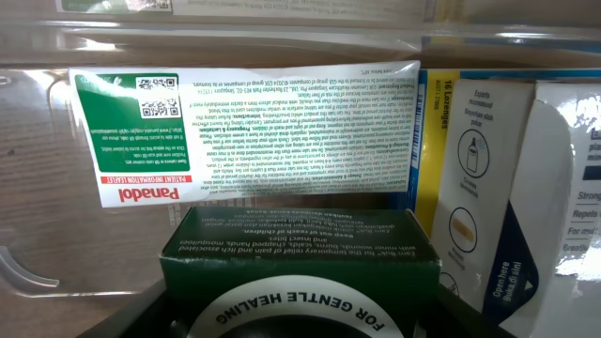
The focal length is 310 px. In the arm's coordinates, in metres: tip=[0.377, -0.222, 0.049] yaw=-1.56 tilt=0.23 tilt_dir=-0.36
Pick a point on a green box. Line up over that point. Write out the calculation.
Green box: at (292, 249)
Going straight down, the gripper lands at: (297, 277)
Gap right in the image: about -0.004 m
Gap up in the image: about 0.022 m
Image right, in the arm's axes = (cos(yaw), sin(yaw)) = (cos(-1.56), sin(-1.56)) = (0.011, -1.000)
Image up, in the arm's axes = (-sin(yaw), cos(yaw)) = (1.000, 0.011)
Move = gap right * image right + gap up * image up = -0.004 * (0.011, -1.000) + 0.022 * (1.000, 0.011) = (0.022, 0.004) m
Goal = tip + move = (0.377, -0.222) + (0.022, 0.004) = (0.399, -0.218) m
Length of the move = sqrt(0.022^2 + 0.004^2) = 0.022 m
Lined up to begin with (within 0.02 m)? 0.022 >= 0.02, so no
